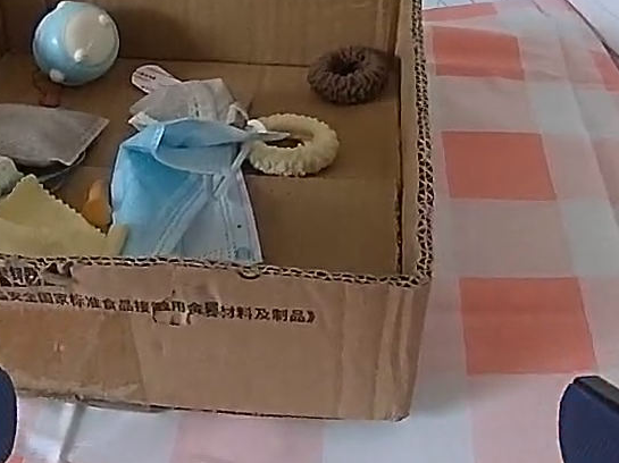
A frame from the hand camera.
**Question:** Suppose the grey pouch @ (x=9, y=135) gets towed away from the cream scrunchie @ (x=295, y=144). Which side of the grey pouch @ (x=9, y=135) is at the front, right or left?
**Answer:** left

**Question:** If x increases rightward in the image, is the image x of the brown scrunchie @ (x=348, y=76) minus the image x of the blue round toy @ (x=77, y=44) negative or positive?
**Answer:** positive

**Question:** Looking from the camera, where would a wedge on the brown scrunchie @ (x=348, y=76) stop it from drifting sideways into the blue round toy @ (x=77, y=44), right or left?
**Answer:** left

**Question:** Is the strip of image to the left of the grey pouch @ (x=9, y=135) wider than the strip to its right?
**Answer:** no

